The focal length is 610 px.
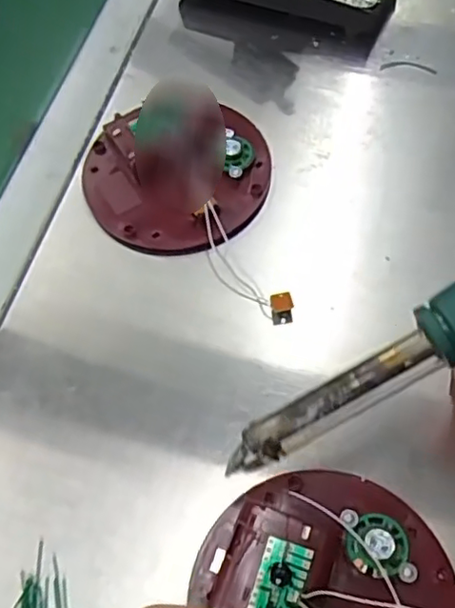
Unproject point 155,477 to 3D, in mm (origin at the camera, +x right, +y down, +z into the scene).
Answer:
(-37, 89, 314)

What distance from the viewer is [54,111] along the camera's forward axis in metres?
0.449

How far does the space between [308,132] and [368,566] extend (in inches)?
10.87

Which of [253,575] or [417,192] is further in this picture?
[417,192]

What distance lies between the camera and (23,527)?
30.6 cm

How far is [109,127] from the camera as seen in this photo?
40.8cm

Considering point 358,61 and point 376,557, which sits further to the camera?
point 358,61

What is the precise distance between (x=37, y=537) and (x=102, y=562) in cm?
3.6

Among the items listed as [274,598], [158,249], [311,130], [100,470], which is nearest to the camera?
[274,598]

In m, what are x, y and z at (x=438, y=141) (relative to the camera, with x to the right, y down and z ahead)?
(0.142, -0.109, 0.408)

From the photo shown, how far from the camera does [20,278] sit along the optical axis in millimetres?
376

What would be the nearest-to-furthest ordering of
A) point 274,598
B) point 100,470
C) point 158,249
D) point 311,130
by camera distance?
point 274,598 → point 100,470 → point 158,249 → point 311,130

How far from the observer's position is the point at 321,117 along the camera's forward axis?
16.64 inches

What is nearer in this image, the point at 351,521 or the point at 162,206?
the point at 351,521

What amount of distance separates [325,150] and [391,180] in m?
0.050

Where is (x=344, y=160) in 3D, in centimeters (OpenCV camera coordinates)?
(7.7, -9.5, 40.3)

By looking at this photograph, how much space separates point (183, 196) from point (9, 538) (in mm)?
218

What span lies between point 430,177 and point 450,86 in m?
0.081

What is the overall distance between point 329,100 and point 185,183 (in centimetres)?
12.8

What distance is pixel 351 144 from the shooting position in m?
0.411

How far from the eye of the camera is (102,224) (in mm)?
388

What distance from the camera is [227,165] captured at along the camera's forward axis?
1.290 ft

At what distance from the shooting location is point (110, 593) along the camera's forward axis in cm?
28.8
